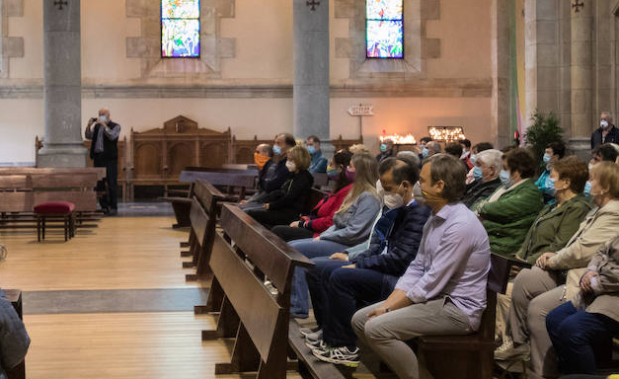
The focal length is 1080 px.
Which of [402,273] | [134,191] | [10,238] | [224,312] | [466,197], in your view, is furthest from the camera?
[134,191]

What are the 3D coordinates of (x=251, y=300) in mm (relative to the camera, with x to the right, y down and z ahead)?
(-285, 542, 5250)

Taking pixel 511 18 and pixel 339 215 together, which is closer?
pixel 339 215

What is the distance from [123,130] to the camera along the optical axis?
1974 cm

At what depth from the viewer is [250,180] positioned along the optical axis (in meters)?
14.0

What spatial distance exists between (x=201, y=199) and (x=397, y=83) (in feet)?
38.0

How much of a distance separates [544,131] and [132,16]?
8.76 metres

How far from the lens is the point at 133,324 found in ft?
23.4

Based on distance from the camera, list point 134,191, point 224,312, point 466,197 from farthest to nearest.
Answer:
1. point 134,191
2. point 466,197
3. point 224,312

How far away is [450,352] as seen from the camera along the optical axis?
4.82 m

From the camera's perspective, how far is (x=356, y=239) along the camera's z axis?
7124 mm

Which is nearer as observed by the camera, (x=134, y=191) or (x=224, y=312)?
(x=224, y=312)

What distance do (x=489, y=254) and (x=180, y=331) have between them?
2684mm

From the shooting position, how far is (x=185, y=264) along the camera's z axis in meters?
10.1

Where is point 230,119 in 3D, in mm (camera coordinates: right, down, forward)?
(-1483, -1305, 20131)

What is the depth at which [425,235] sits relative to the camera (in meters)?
4.91

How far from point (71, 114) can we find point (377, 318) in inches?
436

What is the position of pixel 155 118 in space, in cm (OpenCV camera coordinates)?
(-286, -131, 1992)

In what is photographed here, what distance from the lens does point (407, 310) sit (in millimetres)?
4768

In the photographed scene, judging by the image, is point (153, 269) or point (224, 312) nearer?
point (224, 312)

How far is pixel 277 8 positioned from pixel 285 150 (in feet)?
31.5

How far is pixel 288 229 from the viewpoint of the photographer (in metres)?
8.60

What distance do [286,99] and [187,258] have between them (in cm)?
1006
